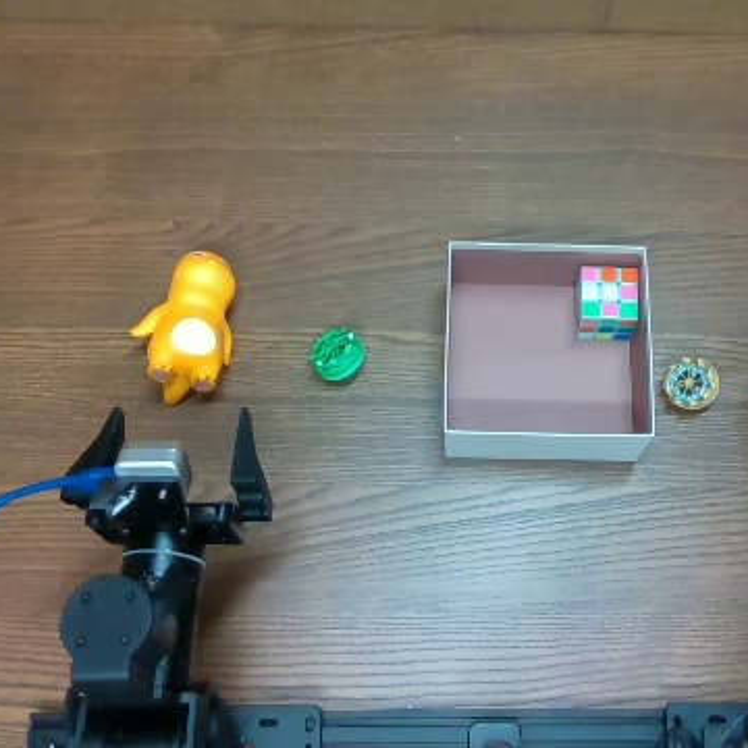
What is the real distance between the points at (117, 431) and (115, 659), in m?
0.23
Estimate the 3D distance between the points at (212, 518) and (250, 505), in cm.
4.4
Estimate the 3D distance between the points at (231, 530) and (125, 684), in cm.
15.6
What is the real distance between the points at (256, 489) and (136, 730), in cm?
18.1
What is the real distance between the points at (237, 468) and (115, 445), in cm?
11.8
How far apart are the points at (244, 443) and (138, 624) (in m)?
0.17
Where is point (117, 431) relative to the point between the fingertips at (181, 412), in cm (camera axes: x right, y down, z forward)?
-4.9, 1.5, -0.6
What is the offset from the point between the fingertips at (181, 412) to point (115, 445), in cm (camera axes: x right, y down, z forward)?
-5.0, 2.6, -0.7
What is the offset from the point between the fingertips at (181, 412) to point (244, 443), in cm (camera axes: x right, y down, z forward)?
5.8, 2.2, -3.3
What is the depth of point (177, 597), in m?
0.67
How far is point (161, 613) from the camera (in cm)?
60.5
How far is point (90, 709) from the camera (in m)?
0.64
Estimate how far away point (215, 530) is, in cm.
71.2
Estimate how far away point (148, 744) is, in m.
0.62
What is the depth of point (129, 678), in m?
0.57
